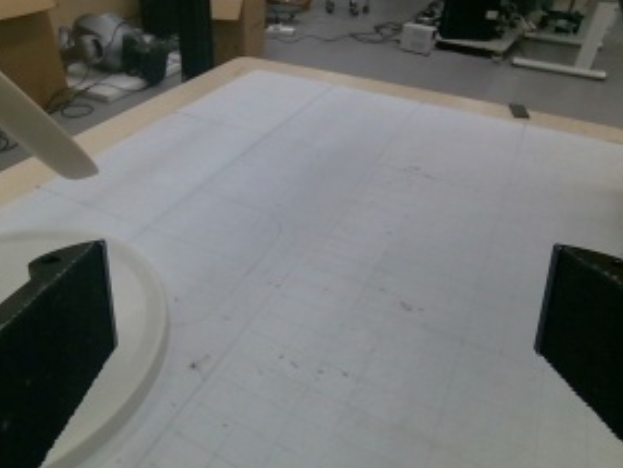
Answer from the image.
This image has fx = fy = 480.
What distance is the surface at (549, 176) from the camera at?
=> Maybe 498 mm.
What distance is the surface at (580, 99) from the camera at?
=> Maybe 2667 mm.
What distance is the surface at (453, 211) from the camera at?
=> Maybe 433 mm.
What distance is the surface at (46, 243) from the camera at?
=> Maybe 340 mm.
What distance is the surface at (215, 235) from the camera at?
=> Maybe 379 mm.
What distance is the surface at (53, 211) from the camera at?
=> Maybe 391 mm.
